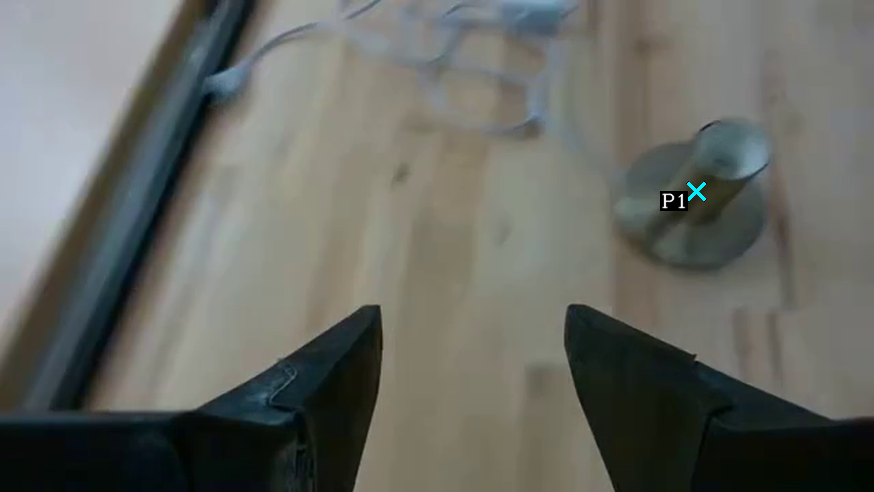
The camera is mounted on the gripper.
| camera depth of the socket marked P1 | 285 millimetres |
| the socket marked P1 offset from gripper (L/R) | right 156 millimetres |
